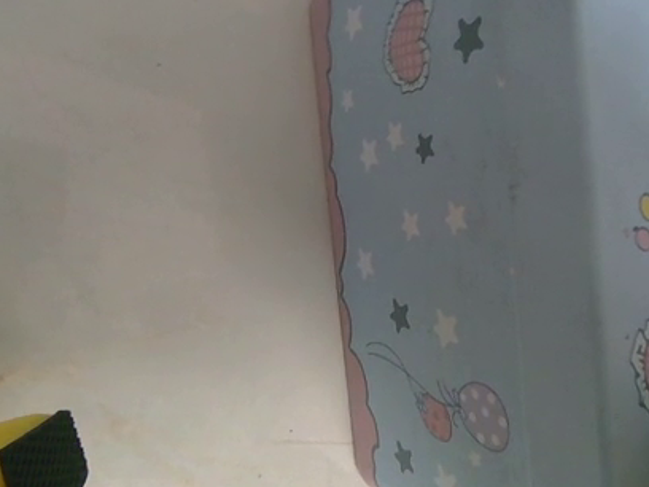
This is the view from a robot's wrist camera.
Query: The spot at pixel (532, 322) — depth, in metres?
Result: About 0.084 metres.
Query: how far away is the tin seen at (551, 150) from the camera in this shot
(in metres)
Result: Estimated at 0.077 metres.
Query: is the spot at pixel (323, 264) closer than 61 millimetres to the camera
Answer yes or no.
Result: no
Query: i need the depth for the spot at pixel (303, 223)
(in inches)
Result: The depth is 5.5 inches.
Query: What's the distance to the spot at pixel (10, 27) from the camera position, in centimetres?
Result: The depth is 11.1 centimetres.
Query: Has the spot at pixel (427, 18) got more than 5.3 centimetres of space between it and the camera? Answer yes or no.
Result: yes
